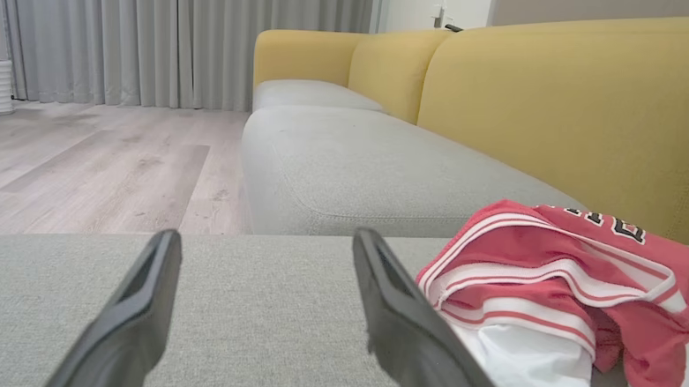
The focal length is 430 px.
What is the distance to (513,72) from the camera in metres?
1.204

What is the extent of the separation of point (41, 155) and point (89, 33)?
6.060 feet

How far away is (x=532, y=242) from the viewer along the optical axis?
1.082 ft

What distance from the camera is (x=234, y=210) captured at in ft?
4.948

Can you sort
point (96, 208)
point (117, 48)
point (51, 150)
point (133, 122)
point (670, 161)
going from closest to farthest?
point (670, 161), point (96, 208), point (51, 150), point (133, 122), point (117, 48)

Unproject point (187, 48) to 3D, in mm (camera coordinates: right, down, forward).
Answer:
(-1279, -1195, 3409)

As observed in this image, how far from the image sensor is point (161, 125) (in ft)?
9.010

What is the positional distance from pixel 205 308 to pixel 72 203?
1.370 meters

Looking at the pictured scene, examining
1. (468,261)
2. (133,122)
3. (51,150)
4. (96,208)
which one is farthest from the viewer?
(133,122)

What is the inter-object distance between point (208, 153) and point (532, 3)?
1.535 m

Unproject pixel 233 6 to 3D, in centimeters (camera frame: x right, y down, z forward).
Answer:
(-88.6, -150.4, 339.7)

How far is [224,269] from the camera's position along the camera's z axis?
0.378 metres

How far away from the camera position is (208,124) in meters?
2.949

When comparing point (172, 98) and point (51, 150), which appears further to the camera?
point (172, 98)

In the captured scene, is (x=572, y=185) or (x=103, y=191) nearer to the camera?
(x=572, y=185)

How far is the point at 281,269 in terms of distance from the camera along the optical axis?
392 mm

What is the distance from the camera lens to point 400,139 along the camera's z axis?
3.734 feet

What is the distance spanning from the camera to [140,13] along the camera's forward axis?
3.249 metres

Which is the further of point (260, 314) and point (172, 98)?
point (172, 98)

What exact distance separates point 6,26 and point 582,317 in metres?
4.179

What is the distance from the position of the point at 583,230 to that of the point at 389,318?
1.053ft

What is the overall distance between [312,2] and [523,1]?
2175mm

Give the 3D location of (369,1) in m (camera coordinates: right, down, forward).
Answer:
(0.188, -1.561, 3.632)
